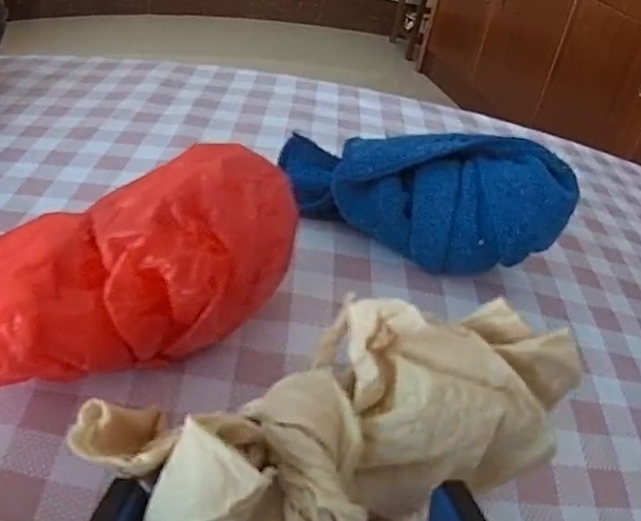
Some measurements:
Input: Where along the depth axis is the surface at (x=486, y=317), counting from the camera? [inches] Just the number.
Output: 5.1
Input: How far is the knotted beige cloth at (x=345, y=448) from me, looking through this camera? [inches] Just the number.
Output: 4.1
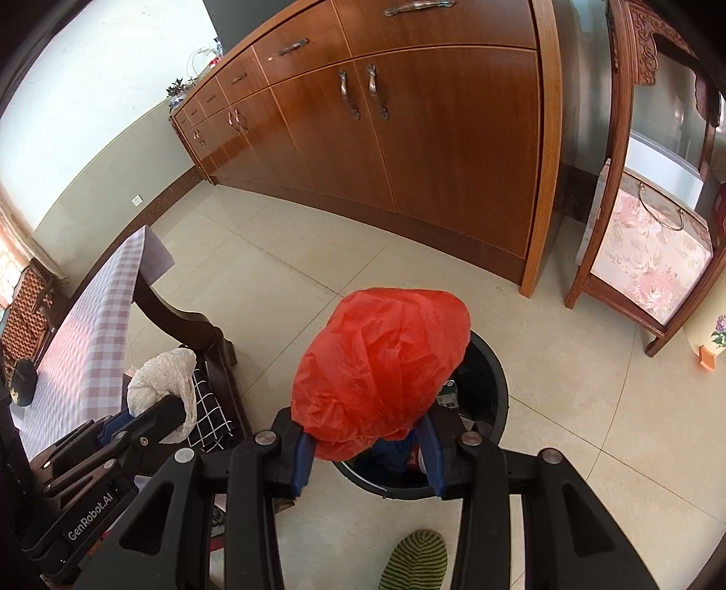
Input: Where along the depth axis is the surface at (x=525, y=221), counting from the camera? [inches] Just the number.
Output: 19.0
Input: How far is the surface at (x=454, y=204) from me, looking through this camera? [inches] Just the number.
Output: 23.2
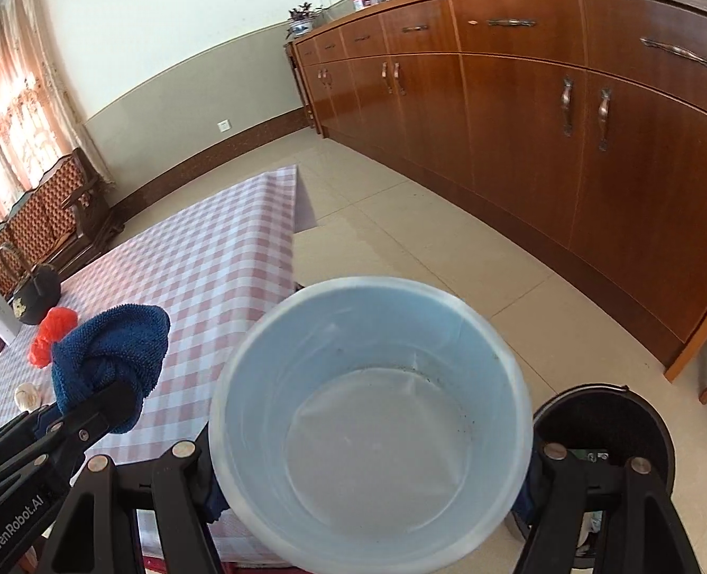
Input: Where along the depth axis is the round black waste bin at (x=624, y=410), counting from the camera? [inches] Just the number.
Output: 12.0
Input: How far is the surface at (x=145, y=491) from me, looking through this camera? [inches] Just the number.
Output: 2.3
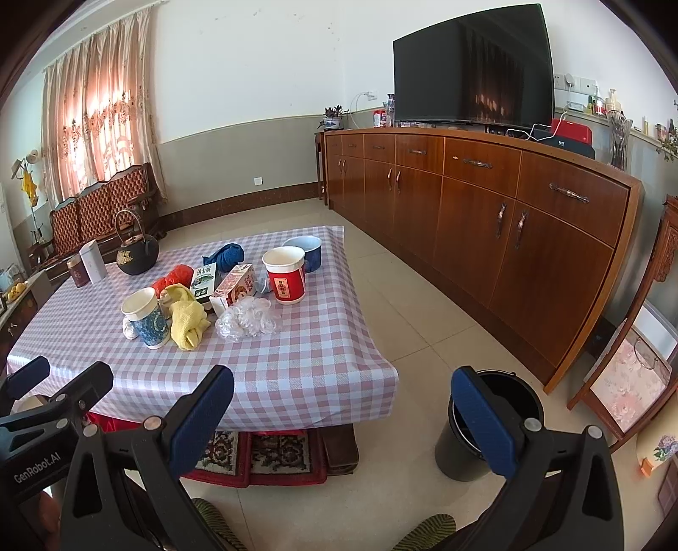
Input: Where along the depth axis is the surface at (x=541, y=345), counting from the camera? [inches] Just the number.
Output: 27.5
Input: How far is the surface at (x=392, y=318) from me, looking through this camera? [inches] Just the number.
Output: 43.0
